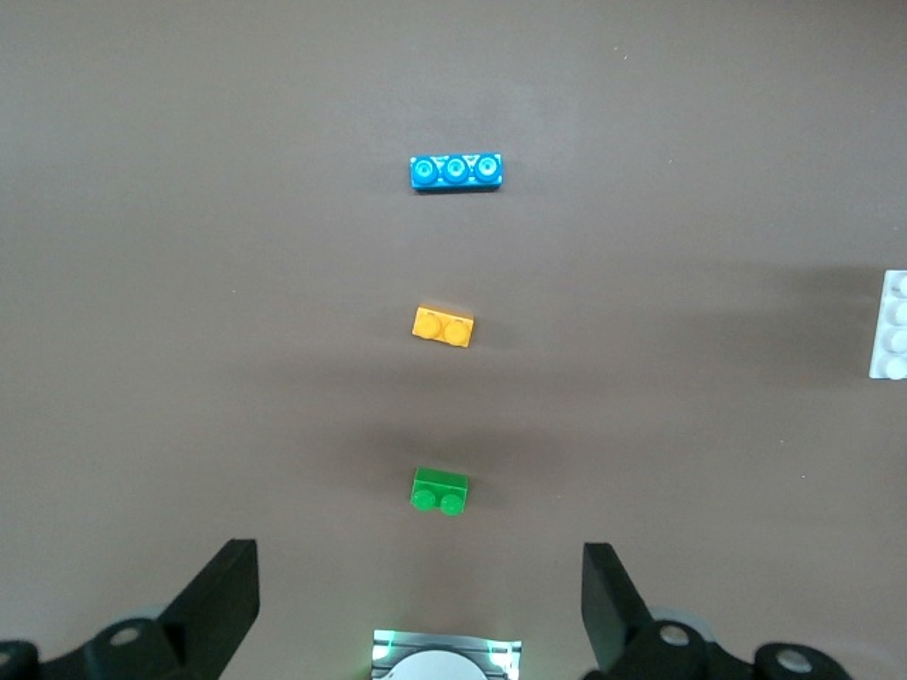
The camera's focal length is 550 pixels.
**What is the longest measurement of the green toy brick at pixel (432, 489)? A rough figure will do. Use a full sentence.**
The real-world length of the green toy brick at pixel (432, 489) comes to approximately 62 mm.

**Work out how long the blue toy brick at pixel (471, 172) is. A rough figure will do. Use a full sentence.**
The longest measurement of the blue toy brick at pixel (471, 172) is around 94 mm.

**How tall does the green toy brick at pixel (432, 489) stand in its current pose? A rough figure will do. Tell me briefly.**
The green toy brick at pixel (432, 489) stands 52 mm high.

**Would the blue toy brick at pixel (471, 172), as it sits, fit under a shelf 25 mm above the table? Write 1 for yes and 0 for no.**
0

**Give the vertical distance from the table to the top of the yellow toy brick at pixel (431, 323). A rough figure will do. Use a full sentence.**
Measured up from the table, the highest point of the yellow toy brick at pixel (431, 323) is at 42 mm.

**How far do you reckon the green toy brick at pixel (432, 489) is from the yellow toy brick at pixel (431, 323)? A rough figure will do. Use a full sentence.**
The distance separating the green toy brick at pixel (432, 489) and the yellow toy brick at pixel (431, 323) is roughly 192 mm.

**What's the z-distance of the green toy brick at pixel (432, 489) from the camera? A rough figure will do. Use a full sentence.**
Measured from the camera, the green toy brick at pixel (432, 489) is 631 mm away.

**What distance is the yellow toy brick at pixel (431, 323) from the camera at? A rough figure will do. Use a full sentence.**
In camera coordinates, the yellow toy brick at pixel (431, 323) has a depth of 597 mm.

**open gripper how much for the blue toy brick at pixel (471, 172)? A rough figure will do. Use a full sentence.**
Measured across, the blue toy brick at pixel (471, 172) comes to 36 mm.

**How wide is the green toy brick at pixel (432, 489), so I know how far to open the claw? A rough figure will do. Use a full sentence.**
Edge to edge, the green toy brick at pixel (432, 489) spans 42 mm.

